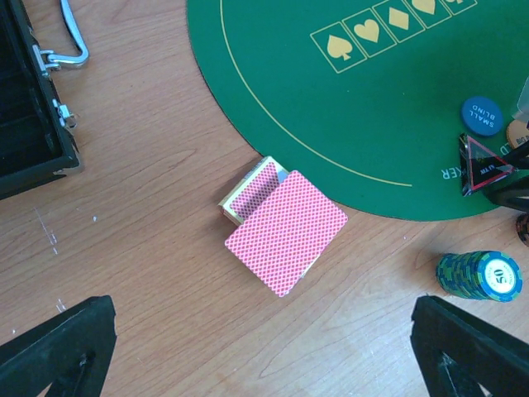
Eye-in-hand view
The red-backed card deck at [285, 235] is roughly 89 millimetres across.
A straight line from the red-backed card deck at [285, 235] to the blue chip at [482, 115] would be 272 millimetres long.
